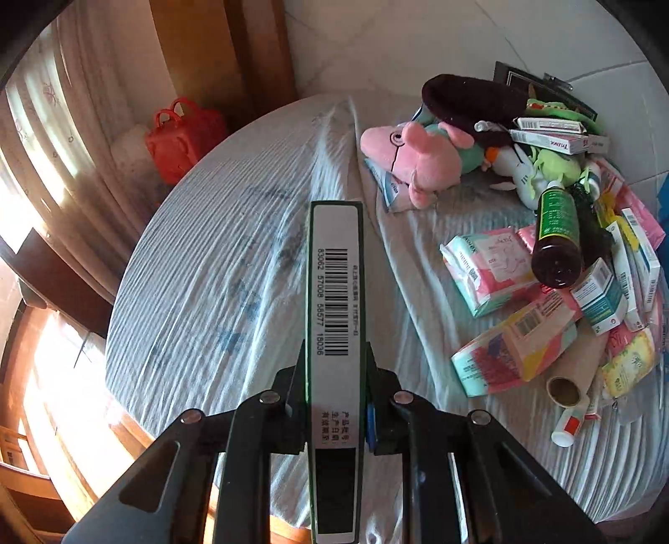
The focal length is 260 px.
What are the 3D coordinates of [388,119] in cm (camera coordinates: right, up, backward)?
(11.4, 33.4, -44.0)

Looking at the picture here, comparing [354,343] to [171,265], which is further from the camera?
[171,265]

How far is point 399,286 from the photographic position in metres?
0.231

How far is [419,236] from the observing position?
0.262 meters

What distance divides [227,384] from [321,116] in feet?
1.736

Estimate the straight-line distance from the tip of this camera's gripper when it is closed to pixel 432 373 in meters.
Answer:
0.106

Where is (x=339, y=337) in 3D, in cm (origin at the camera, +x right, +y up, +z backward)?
(0.2, -1.9, -8.7)

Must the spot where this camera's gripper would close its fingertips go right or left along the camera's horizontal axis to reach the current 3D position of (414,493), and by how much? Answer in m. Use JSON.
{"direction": "right", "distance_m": 0.019}

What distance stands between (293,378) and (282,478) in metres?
0.132

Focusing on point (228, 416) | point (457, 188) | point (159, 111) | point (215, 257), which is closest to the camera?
point (228, 416)

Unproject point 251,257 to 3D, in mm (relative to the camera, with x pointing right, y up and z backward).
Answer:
(-88, 27, -269)

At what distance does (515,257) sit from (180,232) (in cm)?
39.9

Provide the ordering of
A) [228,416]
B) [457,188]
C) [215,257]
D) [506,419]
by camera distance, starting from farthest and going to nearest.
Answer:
[457,188] > [215,257] > [506,419] > [228,416]

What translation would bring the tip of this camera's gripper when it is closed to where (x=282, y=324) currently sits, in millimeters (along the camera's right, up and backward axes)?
(-44, -2, -91)

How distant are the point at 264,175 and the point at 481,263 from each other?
0.318 metres

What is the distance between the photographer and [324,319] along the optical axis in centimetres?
8.8

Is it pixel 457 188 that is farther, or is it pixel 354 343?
pixel 457 188

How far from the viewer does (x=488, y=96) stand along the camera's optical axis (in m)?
0.220

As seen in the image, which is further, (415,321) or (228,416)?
(415,321)

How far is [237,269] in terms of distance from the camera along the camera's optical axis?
0.860ft

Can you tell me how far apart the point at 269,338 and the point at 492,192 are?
13.81 inches

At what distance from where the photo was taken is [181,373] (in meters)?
0.203

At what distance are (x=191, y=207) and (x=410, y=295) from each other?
1.080 ft

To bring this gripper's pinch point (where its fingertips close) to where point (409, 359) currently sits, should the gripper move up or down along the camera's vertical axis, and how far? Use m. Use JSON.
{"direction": "down", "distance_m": 0.028}

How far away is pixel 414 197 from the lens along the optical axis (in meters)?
0.265

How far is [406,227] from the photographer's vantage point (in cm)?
27.2

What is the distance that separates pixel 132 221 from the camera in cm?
95.5
